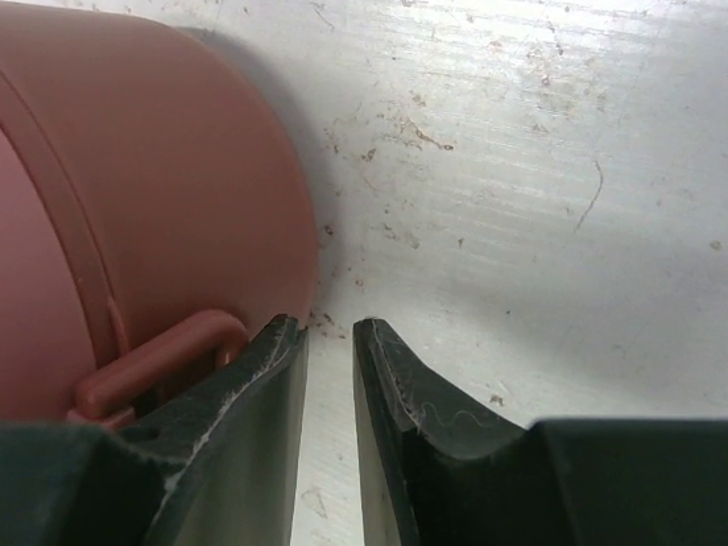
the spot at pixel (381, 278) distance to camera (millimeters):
188
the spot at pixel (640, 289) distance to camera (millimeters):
154
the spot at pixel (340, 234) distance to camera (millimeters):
190
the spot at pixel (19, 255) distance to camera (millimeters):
91
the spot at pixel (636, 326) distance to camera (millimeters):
158
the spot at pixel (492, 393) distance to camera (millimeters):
183
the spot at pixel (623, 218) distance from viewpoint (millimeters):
151
